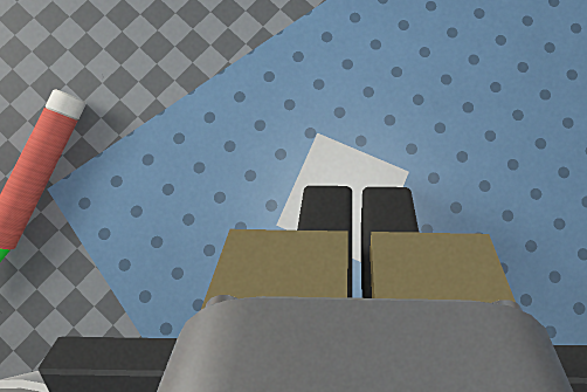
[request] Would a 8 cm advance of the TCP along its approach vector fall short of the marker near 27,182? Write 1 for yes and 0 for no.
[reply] 1
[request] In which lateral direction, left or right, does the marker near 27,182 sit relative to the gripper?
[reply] I'd say left.
